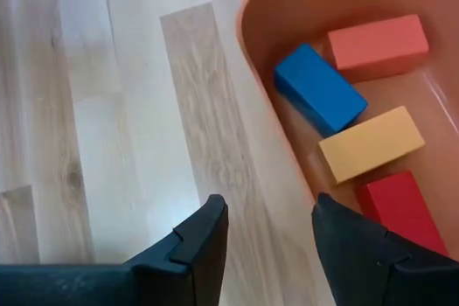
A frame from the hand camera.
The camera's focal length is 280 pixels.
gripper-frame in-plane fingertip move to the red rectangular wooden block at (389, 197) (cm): right: 7.7 / down: 2.3
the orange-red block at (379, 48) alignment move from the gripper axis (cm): right: 8.0 / up: 6.1
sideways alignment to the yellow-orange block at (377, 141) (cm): right: 7.3
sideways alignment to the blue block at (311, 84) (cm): right: 3.5
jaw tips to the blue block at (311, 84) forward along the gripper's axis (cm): 9.6
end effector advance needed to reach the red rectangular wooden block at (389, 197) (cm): 5.5
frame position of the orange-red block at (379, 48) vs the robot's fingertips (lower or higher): higher
